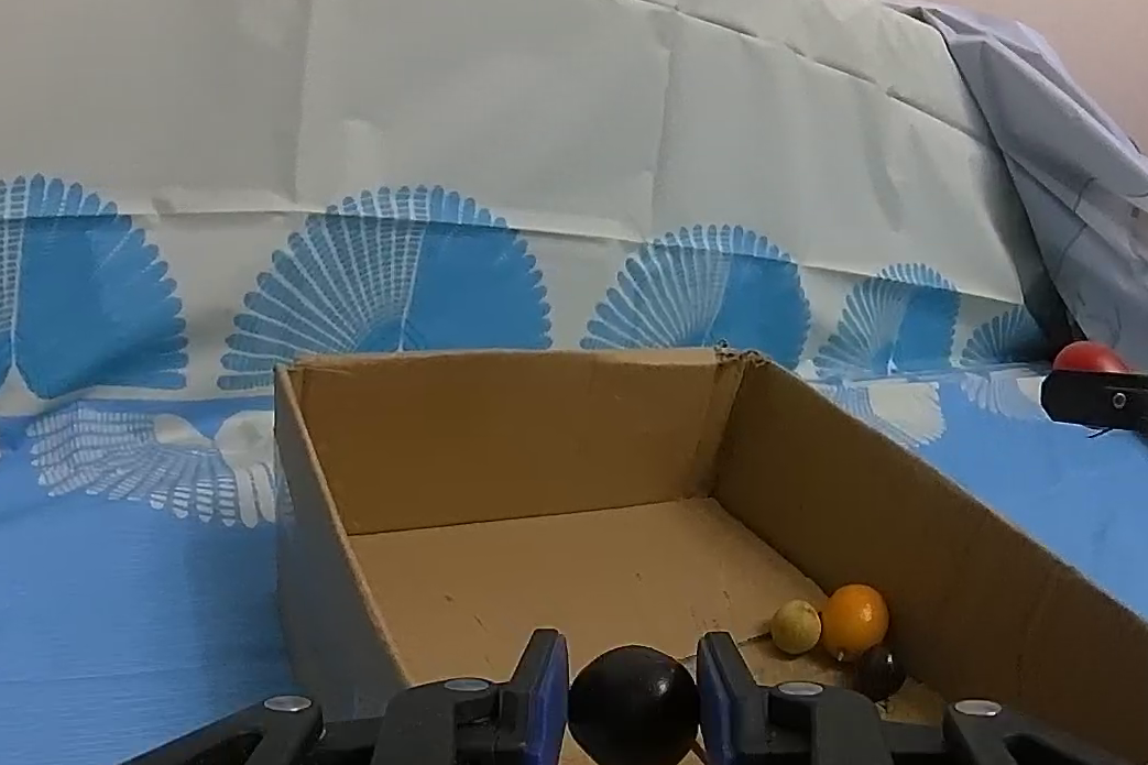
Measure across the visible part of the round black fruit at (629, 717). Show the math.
True size ≈ 2.4 cm
Edges: (589, 757), (682, 665)
Apparent size = √((682 − 589)² + (757 − 665)²) = 131 px
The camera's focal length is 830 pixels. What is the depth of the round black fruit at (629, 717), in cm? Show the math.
Depth = focal length × true size / apparent size = 830 × 2.4 / 131 = 15.2 cm
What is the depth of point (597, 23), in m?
0.630
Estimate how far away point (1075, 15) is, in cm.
122.6
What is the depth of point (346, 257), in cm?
56.3
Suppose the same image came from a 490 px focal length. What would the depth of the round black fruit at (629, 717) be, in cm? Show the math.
Depth = focal length × true size / apparent size = 490 × 2.4 / 131 = 9.0 cm
